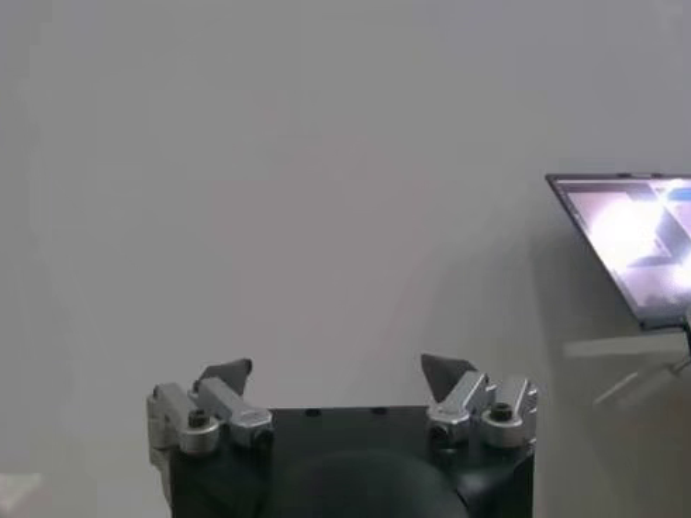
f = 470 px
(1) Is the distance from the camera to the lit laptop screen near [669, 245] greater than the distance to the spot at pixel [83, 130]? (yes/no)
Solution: Yes.
